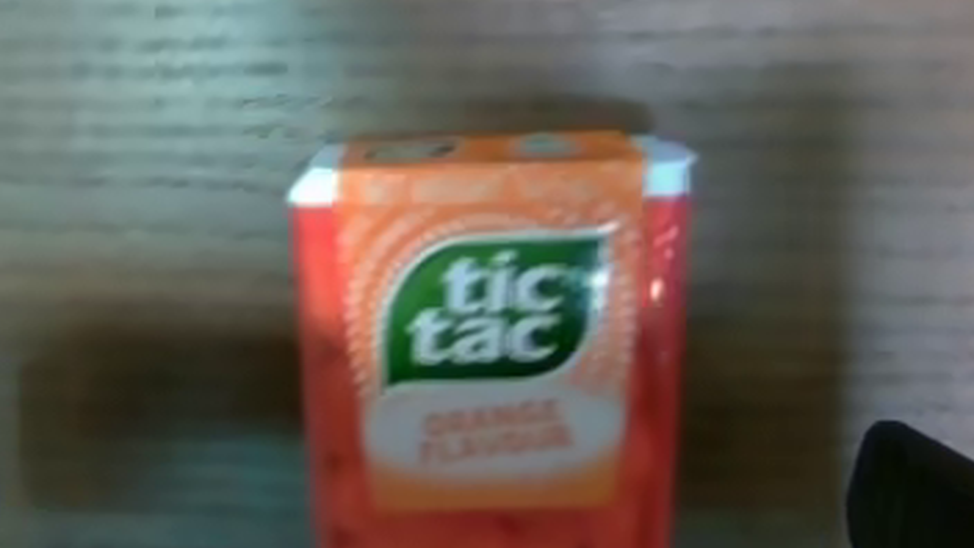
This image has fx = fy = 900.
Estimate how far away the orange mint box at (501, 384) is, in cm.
9.0
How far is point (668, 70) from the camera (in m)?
0.10
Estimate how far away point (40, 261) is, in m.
0.10
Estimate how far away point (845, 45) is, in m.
0.10
